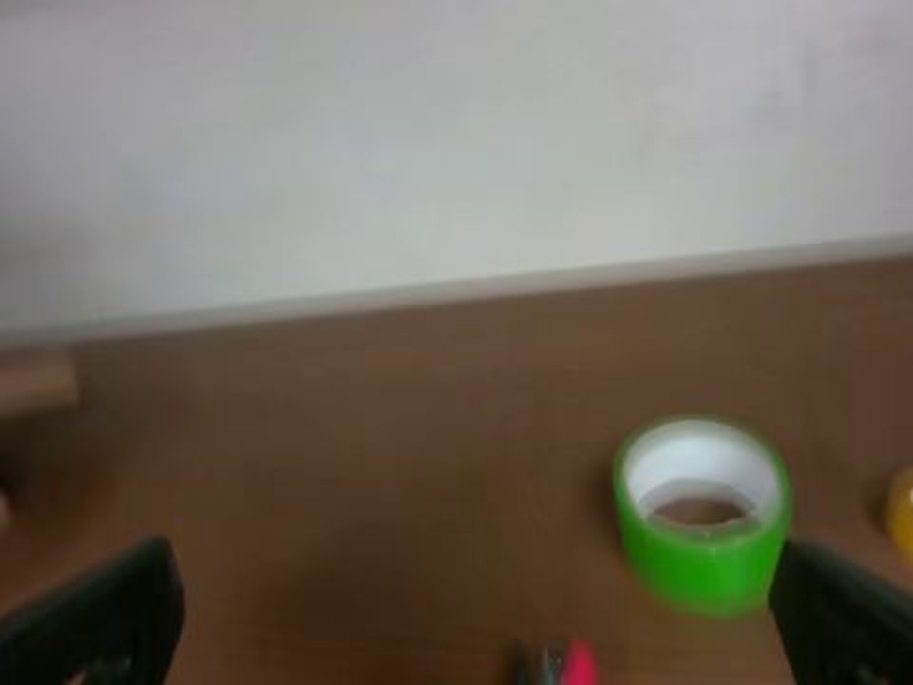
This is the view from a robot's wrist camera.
Q1. How far apart are the jaw tips and the green tape roll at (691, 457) (centimeters)?
A1. 31.3 centimeters

